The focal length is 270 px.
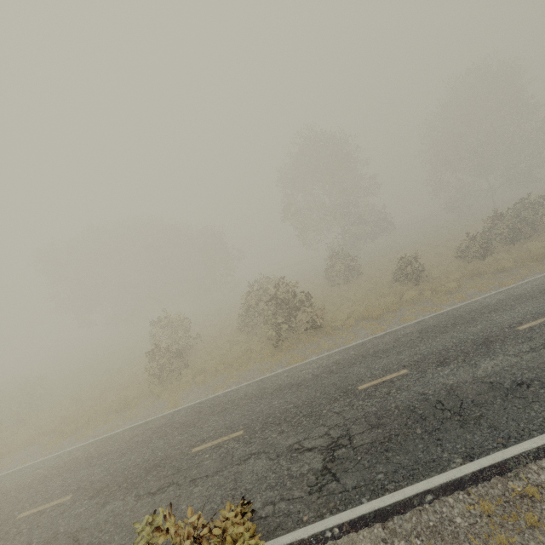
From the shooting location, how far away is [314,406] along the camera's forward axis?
898 cm

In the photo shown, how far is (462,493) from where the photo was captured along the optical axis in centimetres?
525

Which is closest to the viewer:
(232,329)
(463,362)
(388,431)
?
(388,431)

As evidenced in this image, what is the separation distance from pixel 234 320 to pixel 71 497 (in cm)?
1854

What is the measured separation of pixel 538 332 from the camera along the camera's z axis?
876cm

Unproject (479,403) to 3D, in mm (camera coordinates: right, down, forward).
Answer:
(5267, 3320, 6922)

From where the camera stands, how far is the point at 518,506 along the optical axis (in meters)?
4.71

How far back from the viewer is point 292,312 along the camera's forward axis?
640 inches

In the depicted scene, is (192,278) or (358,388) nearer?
(358,388)

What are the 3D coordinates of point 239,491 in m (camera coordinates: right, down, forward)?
(-0.82, 5.47, 6.80)

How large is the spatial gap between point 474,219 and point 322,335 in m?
33.4

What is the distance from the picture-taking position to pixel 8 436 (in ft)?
53.9

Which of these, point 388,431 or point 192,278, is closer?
point 388,431

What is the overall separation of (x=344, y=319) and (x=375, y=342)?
385 centimetres

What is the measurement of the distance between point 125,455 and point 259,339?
976 cm

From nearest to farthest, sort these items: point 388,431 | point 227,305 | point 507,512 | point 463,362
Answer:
1. point 507,512
2. point 388,431
3. point 463,362
4. point 227,305

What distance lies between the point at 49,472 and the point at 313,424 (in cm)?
1088

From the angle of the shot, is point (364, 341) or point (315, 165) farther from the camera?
point (315, 165)

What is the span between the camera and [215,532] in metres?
3.52

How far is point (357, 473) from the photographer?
6.21m
